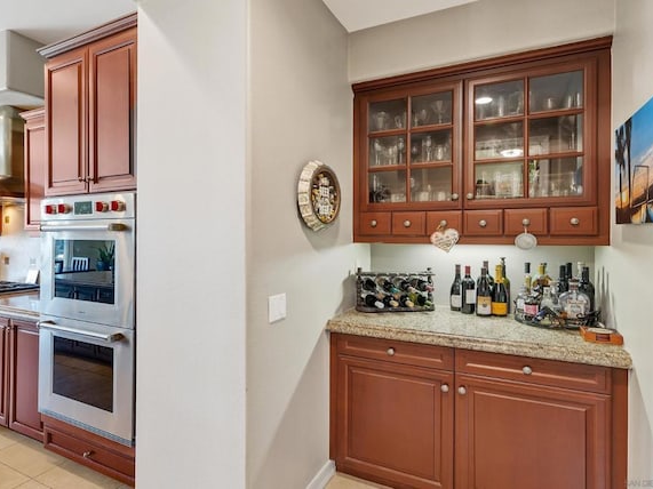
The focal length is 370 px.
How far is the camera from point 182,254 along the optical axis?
1.65m

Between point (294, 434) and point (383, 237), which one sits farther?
point (383, 237)

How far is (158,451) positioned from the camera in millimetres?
1720

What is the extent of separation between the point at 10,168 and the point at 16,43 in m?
1.00

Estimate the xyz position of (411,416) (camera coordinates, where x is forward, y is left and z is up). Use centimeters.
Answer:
(198, -45, -93)

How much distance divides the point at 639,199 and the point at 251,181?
1.46 metres

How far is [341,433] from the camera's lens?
7.11 feet

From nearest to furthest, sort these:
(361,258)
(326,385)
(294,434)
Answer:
(294,434), (326,385), (361,258)

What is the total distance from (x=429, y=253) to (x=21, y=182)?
3507mm

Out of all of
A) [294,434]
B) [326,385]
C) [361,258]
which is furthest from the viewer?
[361,258]

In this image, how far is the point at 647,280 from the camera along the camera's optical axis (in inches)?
53.0

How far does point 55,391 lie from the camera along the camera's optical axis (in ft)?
7.10

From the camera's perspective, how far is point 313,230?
197 centimetres

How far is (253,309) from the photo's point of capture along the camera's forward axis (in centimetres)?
152

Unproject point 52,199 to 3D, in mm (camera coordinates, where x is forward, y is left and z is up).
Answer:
(2193, 1662, 274)

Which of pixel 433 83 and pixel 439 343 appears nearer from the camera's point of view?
pixel 439 343

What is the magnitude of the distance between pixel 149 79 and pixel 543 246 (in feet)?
7.57

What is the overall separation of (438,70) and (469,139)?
1.50 feet

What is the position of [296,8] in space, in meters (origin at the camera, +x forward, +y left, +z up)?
(1.82, 0.15, 1.18)

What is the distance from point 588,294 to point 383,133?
1488 mm

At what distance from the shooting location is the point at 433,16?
2.16 meters

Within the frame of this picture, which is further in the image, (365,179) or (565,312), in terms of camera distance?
(365,179)

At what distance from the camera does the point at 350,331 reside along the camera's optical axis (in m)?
2.10
